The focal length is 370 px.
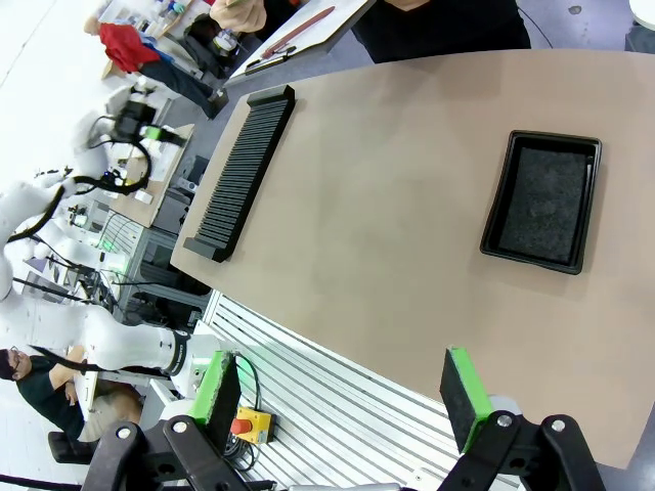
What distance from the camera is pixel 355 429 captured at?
679 millimetres

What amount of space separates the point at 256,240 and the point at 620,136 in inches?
28.84

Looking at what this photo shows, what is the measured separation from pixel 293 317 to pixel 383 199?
268 mm

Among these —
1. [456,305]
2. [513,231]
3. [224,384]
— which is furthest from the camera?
[456,305]

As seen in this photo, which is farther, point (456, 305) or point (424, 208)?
point (424, 208)

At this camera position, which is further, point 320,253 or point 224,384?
point 320,253

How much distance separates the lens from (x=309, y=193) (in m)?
0.75

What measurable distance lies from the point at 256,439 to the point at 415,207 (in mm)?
618

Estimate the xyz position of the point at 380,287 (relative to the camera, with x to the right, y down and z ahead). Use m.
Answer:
(0.081, 0.056, 0.572)

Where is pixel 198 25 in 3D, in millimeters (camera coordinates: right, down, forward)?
(-1461, -2541, 3390)

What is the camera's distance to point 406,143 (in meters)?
0.63

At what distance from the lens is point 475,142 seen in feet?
1.77

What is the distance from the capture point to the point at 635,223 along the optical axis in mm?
348

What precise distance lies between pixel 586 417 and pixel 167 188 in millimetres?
1929

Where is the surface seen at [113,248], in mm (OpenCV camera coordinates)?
(-1379, -27, 2081)

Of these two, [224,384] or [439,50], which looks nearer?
[224,384]

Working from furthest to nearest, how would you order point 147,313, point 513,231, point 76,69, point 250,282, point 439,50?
1. point 76,69
2. point 147,313
3. point 250,282
4. point 439,50
5. point 513,231

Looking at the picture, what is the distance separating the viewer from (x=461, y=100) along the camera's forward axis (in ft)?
1.90

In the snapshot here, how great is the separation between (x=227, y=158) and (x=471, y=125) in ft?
2.35

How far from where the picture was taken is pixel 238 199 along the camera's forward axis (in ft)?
2.89

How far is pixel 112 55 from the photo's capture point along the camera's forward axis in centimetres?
267.4

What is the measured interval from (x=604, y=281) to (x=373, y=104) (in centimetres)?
54.8

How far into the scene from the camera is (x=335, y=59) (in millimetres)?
2519
